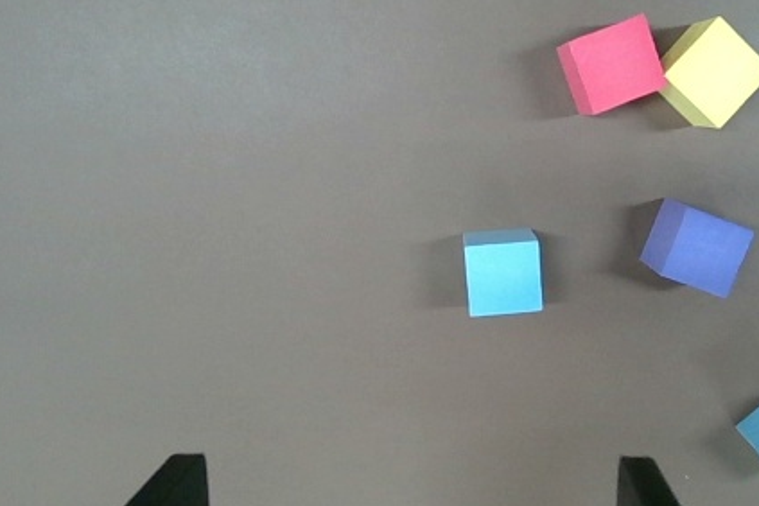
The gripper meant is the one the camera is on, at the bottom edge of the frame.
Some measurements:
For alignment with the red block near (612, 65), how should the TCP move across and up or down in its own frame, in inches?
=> right: 5.1, up: 6.3
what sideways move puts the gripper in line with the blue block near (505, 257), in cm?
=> right: 4.9
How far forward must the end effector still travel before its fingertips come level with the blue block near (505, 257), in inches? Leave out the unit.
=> 15.8
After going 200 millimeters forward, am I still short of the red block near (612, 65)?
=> Yep
